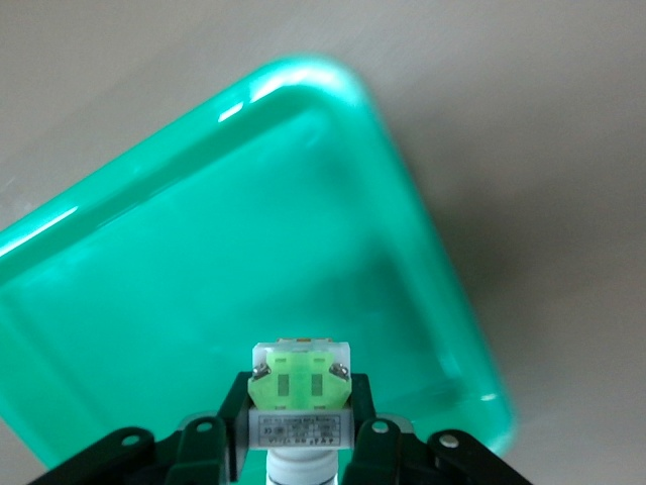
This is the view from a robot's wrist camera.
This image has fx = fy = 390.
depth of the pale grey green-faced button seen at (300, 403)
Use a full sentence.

The camera sees the pale grey green-faced button seen at (300, 403) at a depth of 14.6 centimeters.

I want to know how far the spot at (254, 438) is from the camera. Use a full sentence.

The spot at (254, 438) has a depth from the camera of 14.2 centimeters.

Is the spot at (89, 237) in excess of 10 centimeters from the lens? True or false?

true

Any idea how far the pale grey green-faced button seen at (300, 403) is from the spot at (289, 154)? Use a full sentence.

The vector from the pale grey green-faced button seen at (300, 403) to the spot at (289, 154) has a length of 13.2 centimeters.

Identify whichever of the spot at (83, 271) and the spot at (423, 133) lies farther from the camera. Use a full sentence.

Comparing how far the spot at (83, 271) and the spot at (423, 133) are from the camera, the farther is the spot at (83, 271).

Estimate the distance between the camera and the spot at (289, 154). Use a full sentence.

Looking through the camera, the spot at (289, 154) is about 21.7 centimeters away.

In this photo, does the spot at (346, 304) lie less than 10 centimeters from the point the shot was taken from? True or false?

false

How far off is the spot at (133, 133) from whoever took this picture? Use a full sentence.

The depth at the spot at (133, 133) is 22.7 centimeters.

